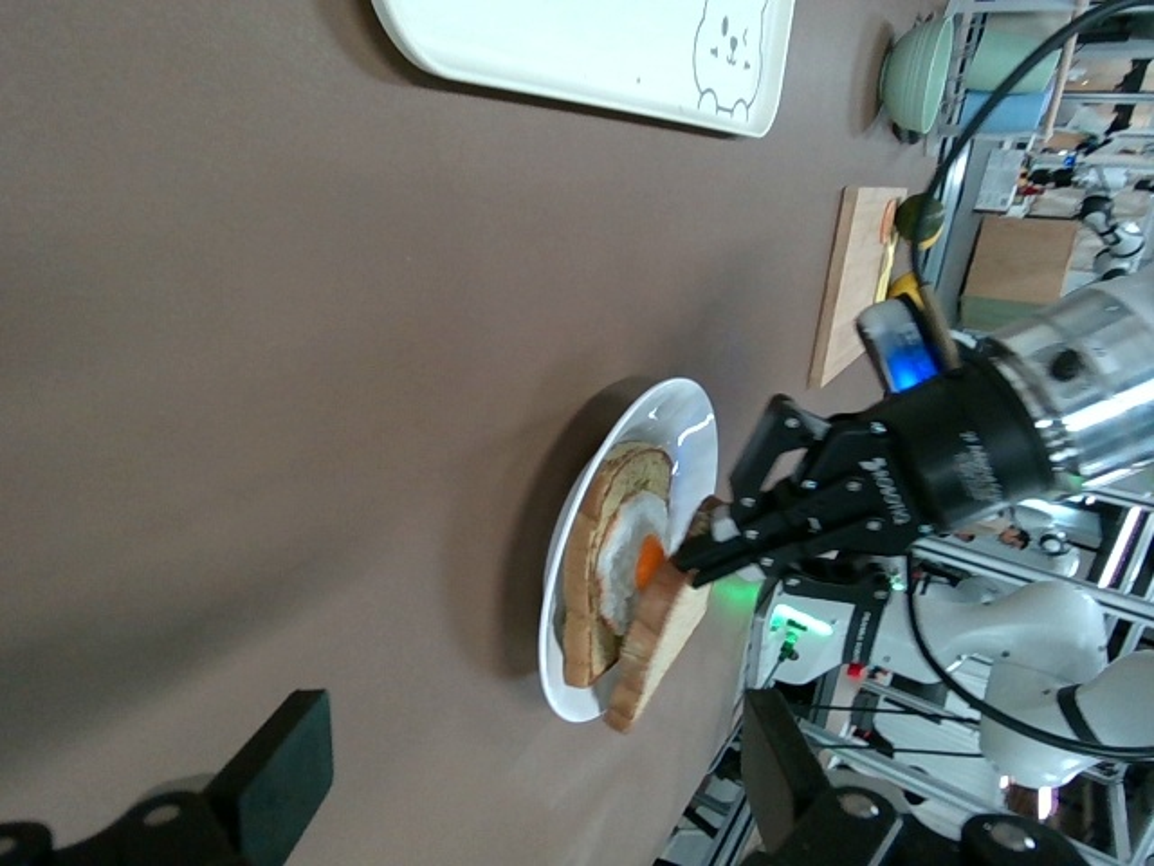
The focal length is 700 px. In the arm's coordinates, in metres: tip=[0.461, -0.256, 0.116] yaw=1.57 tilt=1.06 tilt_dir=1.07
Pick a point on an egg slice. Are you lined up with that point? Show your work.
Egg slice: pixel (631, 554)
Going straight down, the gripper lands at: (231, 541)
Gap right in the image ≈ 0.214 m
Gap up in the image ≈ -0.142 m
Image right, in the arm's axes = (cos(yaw), sin(yaw)) = (cos(1.57), sin(1.57)) = (0.001, 1.000)
Image up, in the arm's axes = (-sin(yaw), cos(yaw)) = (-1.000, 0.001)
Move = gap right · image right + gap up · image up = 0.214 · (0.001, 1.000) + (-0.142) · (-1.000, 0.001) = (0.142, 0.214) m
Target = tip + move = (0.461, -0.256) + (0.142, 0.214) = (0.603, -0.042) m
Distance to move = √(0.142² + 0.214²) = 0.257 m
Lined up (within 0.02 m)? 0.257 ≥ 0.02, so no
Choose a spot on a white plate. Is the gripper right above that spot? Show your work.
White plate: pixel (671, 415)
Going straight down, the gripper lands at: (231, 541)
Gap right in the image ≈ 0.278 m
Gap up in the image ≈ -0.076 m (measured parallel to the ground, though from here the point appears above the landing spot)
Image right, in the arm's axes = (cos(yaw), sin(yaw)) = (cos(1.57), sin(1.57)) = (0.001, 1.000)
Image up, in the arm's axes = (-sin(yaw), cos(yaw)) = (-1.000, 0.001)
Move = gap right · image right + gap up · image up = 0.278 · (0.001, 1.000) + (-0.076) · (-1.000, 0.001) = (0.076, 0.278) m
Target = tip + move = (0.461, -0.256) + (0.076, 0.278) = (0.537, 0.022) m
Distance to move = √(0.076² + 0.278²) = 0.288 m
Lined up (within 0.02 m)? 0.288 ≥ 0.02, so no
